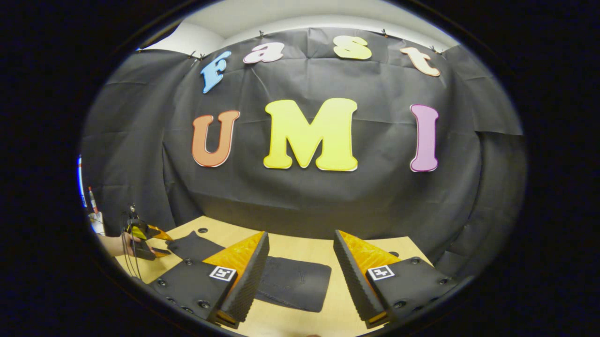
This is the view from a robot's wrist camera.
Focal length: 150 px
If I'm looking through this camera, how far away is pixel (348, 73)? Answer in cm. -> 51.3
If I'm looking through this camera, how far away is pixel (380, 78)? Answer in cm. -> 48.2
If I'm looking through this camera, how far away is pixel (265, 87)? Answer in cm. -> 57.4
If I'm looking through this camera, how far away is pixel (323, 235)? Answer in cm. -> 61.9
If I'm looking through this camera, how far away is pixel (326, 199)? Answer in cm. -> 55.2
If I'm looking through this camera, how far away is pixel (329, 60)? Answer in cm. -> 52.6
What depth does the camera see pixel (238, 144) at? Answer in cm. -> 60.9
Taking depth into account, what's the distance between pixel (238, 144) and pixel (323, 235)? Answer in cm. -> 59.7
